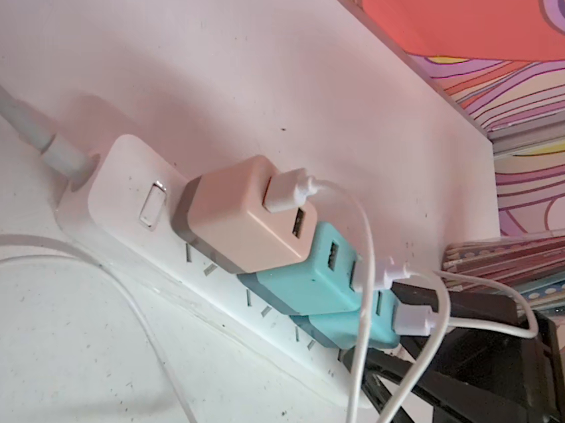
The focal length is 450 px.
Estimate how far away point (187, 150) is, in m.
0.229
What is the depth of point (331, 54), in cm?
34.7
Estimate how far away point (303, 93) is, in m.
0.313
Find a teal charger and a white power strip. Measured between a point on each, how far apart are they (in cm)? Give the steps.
Teal charger: pixel (311, 286), depth ≈ 19.3 cm
White power strip: pixel (115, 215), depth ≈ 16.5 cm
Gap across the image ≈ 8.1 cm
Depth gap = 19.3 - 16.5 = 2.8 cm
Distance = sqrt(gap across the image^2 + depth gap^2) = sqrt(8.1^2 + 2.8^2) = 8.6 cm
